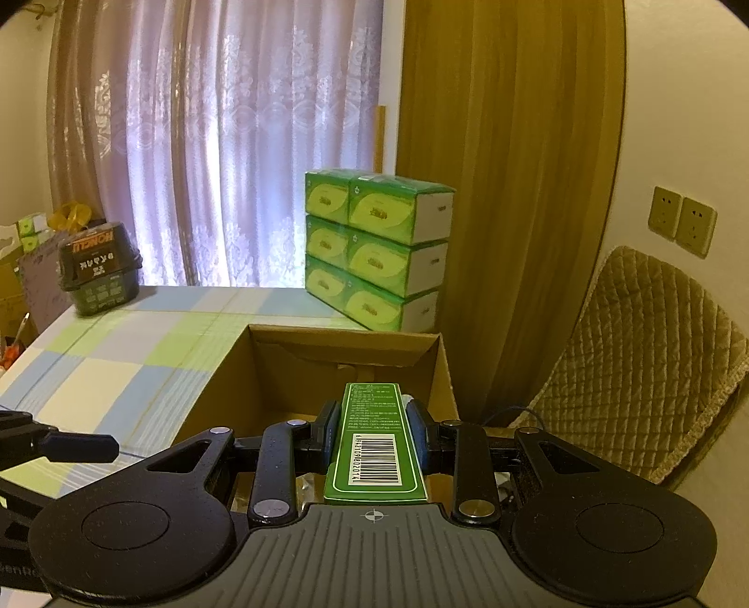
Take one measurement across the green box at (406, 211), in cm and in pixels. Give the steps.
Actual span ≈ 15.9 cm
Endpoints: (350, 201), (450, 219)
Span in the image = √((450 - 350)² + (219 - 201)²) = 102 px
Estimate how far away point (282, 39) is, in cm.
107.0
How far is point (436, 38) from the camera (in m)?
0.48
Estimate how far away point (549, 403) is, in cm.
76.5
